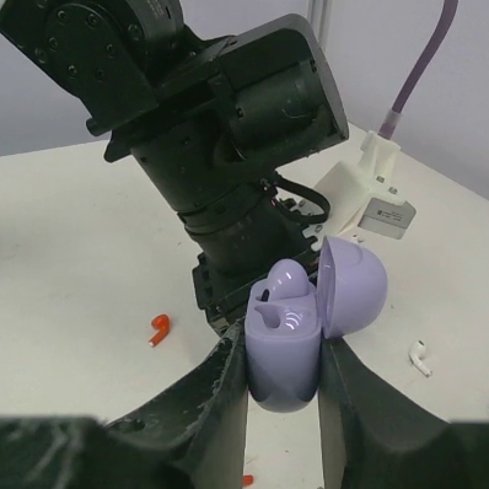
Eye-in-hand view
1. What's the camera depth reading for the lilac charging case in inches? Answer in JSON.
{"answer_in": 5.1}
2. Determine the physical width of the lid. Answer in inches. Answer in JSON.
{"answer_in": 0.7}
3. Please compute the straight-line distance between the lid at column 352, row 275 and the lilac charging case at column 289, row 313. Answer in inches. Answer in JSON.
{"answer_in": 0.8}
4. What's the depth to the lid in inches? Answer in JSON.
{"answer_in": 4.8}
